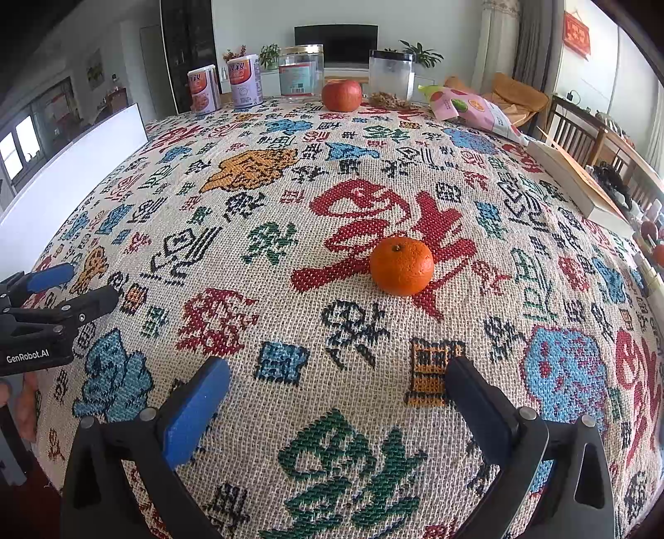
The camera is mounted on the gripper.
Which side of the snack bag at (448, 103) do I nudge, left or right, so it ends up farther from the middle of the image?
left
If you stood in front of the camera looking at it, would the snack bag at (448, 103) be on your right?
no
